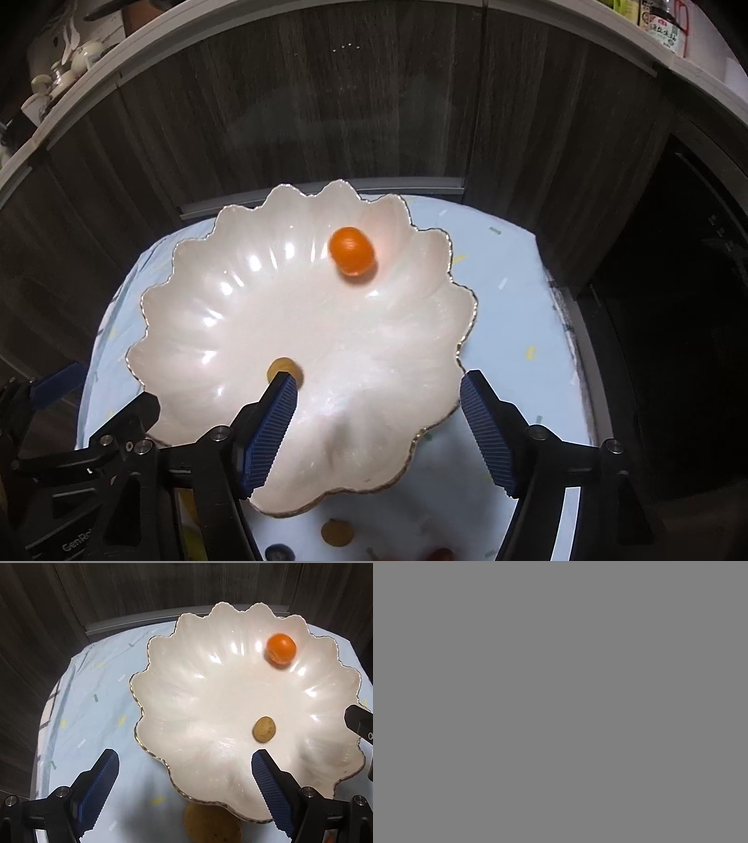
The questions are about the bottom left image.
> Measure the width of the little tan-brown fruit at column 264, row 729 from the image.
Around 3.0 cm
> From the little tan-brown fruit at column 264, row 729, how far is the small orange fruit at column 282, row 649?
Around 11.5 cm
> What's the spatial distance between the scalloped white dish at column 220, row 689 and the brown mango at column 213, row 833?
Around 17.7 cm
